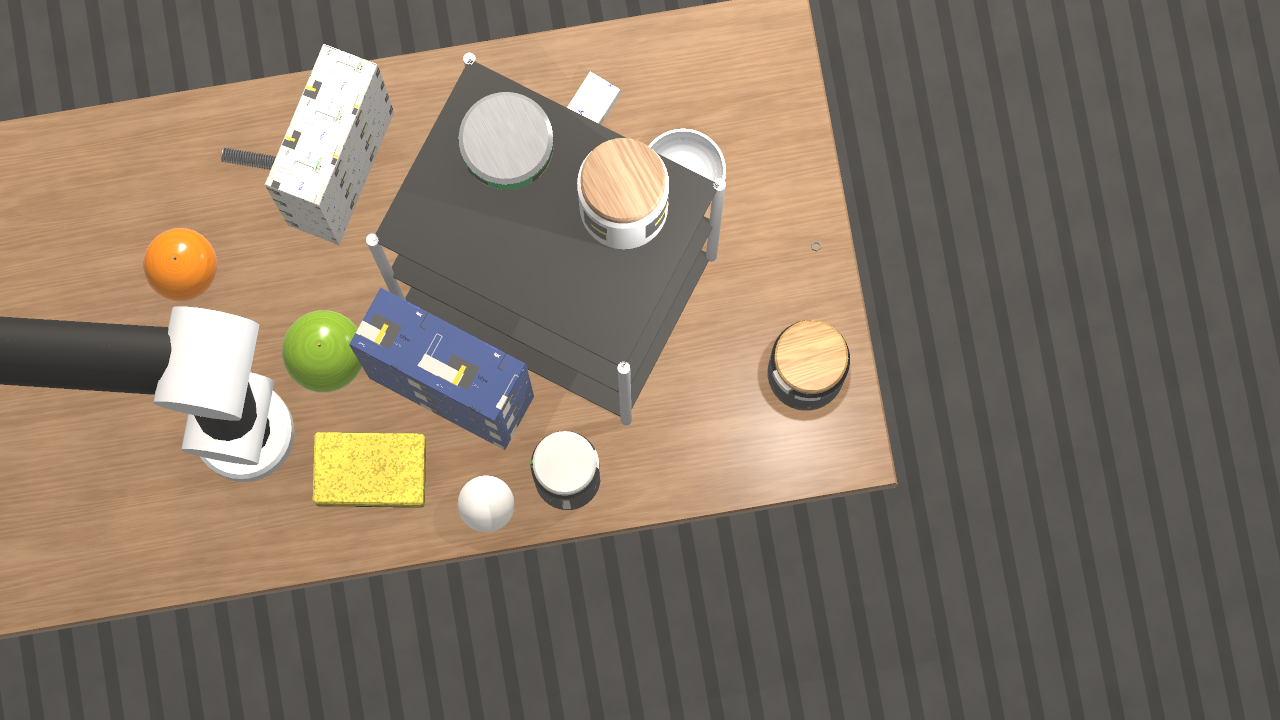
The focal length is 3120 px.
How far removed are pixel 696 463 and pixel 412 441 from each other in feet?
0.94

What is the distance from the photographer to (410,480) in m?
3.13

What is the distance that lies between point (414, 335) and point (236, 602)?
93.0 cm

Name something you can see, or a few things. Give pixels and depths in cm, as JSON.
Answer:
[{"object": "jar", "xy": [808, 365], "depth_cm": 305.6}]

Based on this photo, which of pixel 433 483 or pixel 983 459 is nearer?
pixel 433 483

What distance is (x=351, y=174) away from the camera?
310.4cm

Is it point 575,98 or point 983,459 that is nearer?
point 575,98

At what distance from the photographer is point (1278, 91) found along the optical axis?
3.88 meters

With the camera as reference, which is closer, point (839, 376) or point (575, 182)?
point (575, 182)

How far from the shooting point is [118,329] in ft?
8.72

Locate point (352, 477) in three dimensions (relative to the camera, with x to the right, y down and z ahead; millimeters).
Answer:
(-288, 118, 3128)

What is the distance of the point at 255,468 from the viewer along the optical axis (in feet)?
10.25

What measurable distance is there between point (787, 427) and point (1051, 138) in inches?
33.99

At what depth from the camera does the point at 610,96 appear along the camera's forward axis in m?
3.19

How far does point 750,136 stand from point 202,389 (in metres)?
0.80

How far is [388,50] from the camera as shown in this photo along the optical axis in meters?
3.89

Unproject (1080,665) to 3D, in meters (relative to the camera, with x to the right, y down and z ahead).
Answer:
(0.532, 0.369, 3.771)

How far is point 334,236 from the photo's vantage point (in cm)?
314.6
